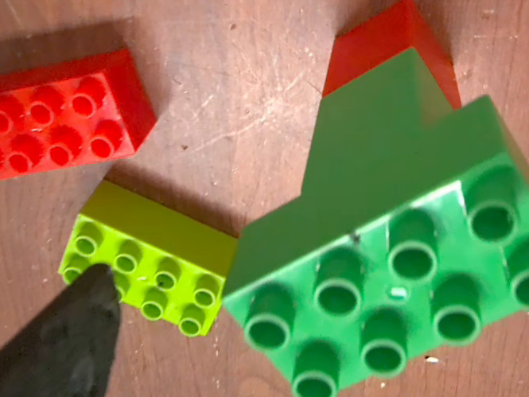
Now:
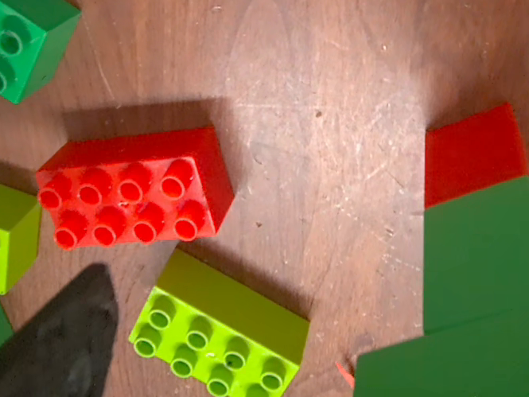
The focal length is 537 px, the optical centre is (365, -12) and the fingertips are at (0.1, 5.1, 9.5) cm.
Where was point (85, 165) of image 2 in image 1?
out of view
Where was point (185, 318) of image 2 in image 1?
[113, 243]
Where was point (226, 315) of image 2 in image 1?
[155, 237]
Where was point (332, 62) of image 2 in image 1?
out of view
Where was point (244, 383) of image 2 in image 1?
[179, 304]
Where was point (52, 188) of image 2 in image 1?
out of view
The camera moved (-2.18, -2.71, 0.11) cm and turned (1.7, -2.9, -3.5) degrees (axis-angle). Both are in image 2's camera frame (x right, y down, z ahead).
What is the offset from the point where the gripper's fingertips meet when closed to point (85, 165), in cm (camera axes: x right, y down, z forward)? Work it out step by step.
In image 1: out of view, so can't triangulate
Depth ≈ 19.0 cm
Right of the camera ≈ -9.9 cm
Down from the camera ≈ 5.9 cm
From the fingertips = (right, down, depth) - fingertips = (-9.9, 5.9, 19.0) - (0.1, 5.1, 9.5) = (-10.0, 0.8, 9.5) cm
If I closed now, would that point be between the fingertips? no
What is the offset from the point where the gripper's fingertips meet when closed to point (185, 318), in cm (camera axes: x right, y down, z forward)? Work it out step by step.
In image 1: (113, 243)
Lens distortion: small
Without the rotation = (113, 243) rotated by (-1.7, 2.9, 3.5) degrees = (127, 242)
Parallax in y = 242 - 318 = -76 px
Pixels from centre = 242 - (-12) = 254 px
Depth = (focal length · move down - pixels from centre · move ahead) / parallax = (537 · (-2.71) - 254 · 0.11) / (-76) = (-1455.27 - 27.94) / (-76) = -1483.21 / (-76) = 19.5 cm
Right of the camera ≈ -6.6 cm
Down from the camera ≈ 11.2 cm
From the fingertips = (right, down, depth) - fingertips = (-6.6, 11.2, 19.5) - (0.1, 5.1, 9.5) = (-6.7, 6.1, 10.0) cm
If I closed now, would that point be between the fingertips? no
